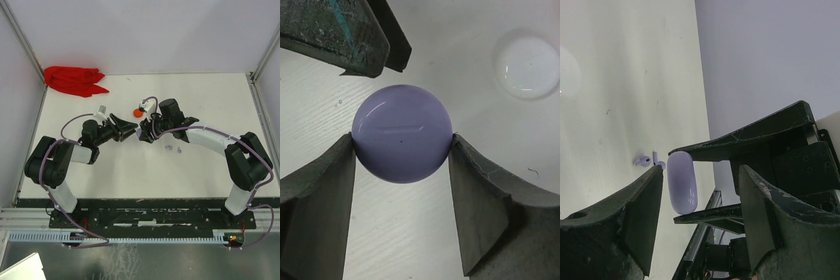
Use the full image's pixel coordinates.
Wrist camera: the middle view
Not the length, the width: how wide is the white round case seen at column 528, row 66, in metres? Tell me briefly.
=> Just about 0.047 m.
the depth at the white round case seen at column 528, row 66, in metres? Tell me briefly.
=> Roughly 0.216 m from the viewpoint.
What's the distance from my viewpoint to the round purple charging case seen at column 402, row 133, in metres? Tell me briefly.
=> Maybe 0.129 m.
